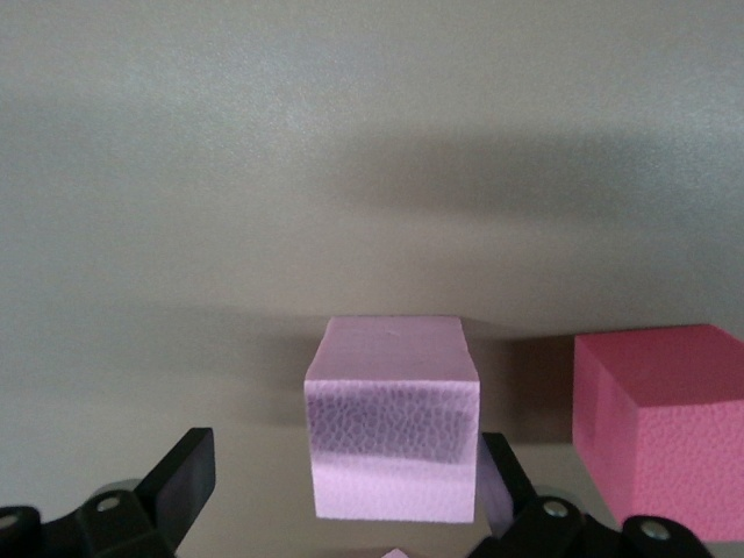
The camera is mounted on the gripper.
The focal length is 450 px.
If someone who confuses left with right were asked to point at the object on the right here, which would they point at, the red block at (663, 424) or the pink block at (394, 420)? The pink block.
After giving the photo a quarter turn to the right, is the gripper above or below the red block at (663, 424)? Above.
